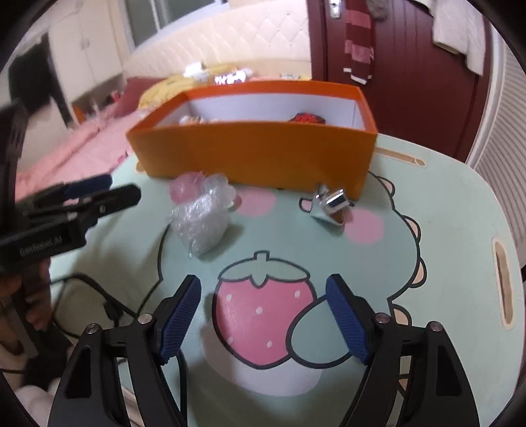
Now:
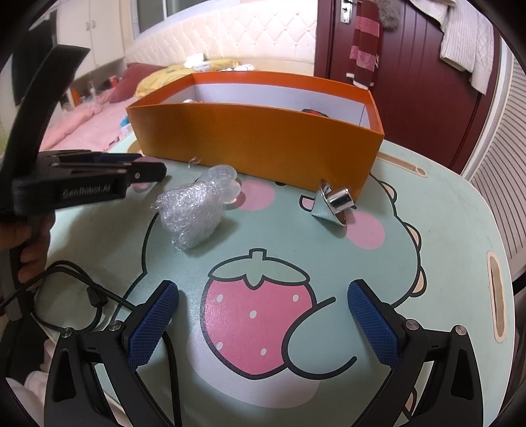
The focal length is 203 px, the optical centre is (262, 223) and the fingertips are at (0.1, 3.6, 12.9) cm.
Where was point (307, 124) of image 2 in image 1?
[298, 133]
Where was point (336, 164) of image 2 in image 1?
[330, 167]
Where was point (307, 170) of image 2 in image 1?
[303, 175]
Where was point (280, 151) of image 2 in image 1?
[276, 161]
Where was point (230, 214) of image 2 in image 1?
[235, 220]
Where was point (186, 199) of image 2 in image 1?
[194, 210]
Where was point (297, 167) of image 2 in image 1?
[294, 173]
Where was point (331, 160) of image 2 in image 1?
[325, 164]
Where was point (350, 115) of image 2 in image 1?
[342, 114]
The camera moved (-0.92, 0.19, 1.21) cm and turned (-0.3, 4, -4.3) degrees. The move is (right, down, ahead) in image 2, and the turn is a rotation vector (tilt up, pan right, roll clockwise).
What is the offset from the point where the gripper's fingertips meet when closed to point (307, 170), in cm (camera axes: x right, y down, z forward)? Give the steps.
Same point in image 1: (303, 175)
Lens distortion: small
With the camera's turn undone = (303, 175) rotated by (0.3, -4, 4.3) degrees = (292, 177)
Parallax in x = 292 - 307 = -15 px
Pixels from centre = 292 - 262 = 30 px
Depth = (focal length * move right - pixels from centre * move ahead) / parallax = (203 * (-0.92) - 30 * 1.21) / (-15) = (-186.76 - 36.3) / (-15) = -223.06 / (-15) = 14.9 cm
Right of the camera = (x - centre x) * depth / focal length = (307 - 262) * 14.9 / 203 = 3.3 cm
Down from the camera = (y - centre y) * depth / focal length = (170 - 223) * 14.9 / 203 = -3.9 cm
From the fingertips = (right, down, depth) - fingertips = (3.3, -3.9, 14.9) - (0.1, 3.6, 12.9) = (3.2, -7.5, 2.0) cm
Between the fingers? no
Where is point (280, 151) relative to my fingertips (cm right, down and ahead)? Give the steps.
Same point in image 1: (276, 161)
Lens distortion: small
With the camera's turn undone = (276, 161) rotated by (0.3, -4, 4.3) degrees = (266, 161)
Parallax in x = 266 - 280 = -14 px
Pixels from centre = 266 - 262 = 4 px
Depth = (focal length * move right - pixels from centre * move ahead) / parallax = (203 * (-0.92) - 4 * 1.21) / (-14) = (-186.76 - 4.84) / (-14) = -191.6 / (-14) = 13.7 cm
Right of the camera: about 1.3 cm
Down from the camera: about -5.1 cm
From the fingertips = (right, down, depth) - fingertips = (1.3, -5.1, 13.7) - (0.1, 3.6, 12.9) = (1.2, -8.7, 0.8) cm
Between the fingers? no
